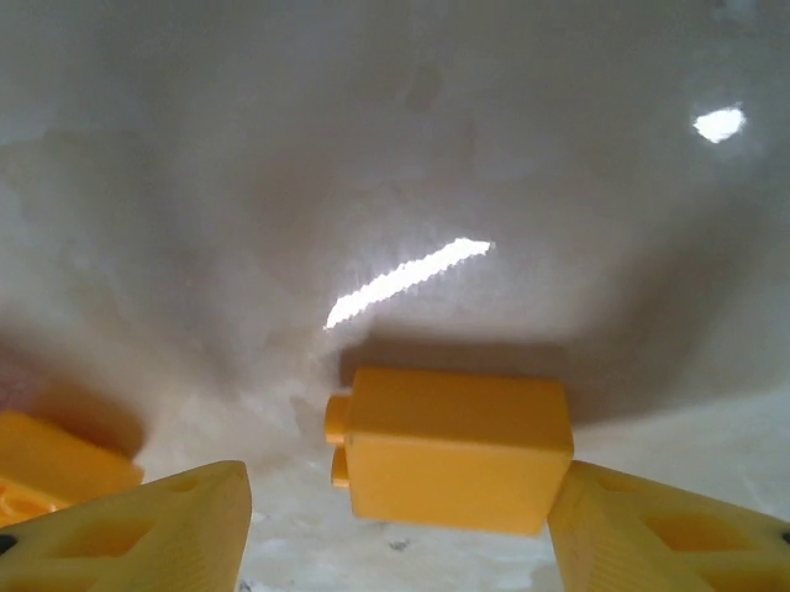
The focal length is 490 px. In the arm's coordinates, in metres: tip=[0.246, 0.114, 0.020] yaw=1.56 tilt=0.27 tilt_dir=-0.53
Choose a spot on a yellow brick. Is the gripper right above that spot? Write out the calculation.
Yellow brick: pixel (451, 444)
Spot straight below the gripper: (398, 484)
Gap right in the picture ≈ 0.009 m
Gap up in the picture ≈ 0.016 m
Picture right, in the arm's axes = (cos(yaw), sin(yaw)) = (cos(1.56), sin(1.56)) = (0.011, 1.000)
Picture up, in the arm's axes = (-sin(yaw), cos(yaw)) = (-1.000, 0.011)
Move = gap right × picture right + gap up × picture up = 0.009 × (0.011, 1.000) + 0.016 × (-1.000, 0.011) = (-0.016, 0.009) m
Goal = tip + move = (0.246, 0.114) + (-0.016, 0.009) = (0.230, 0.123) m
Length of the move = √((-0.016)² + 0.009²) = 0.018 m
Lined up (within 0.02 m)? 0.018 < 0.02, so yes
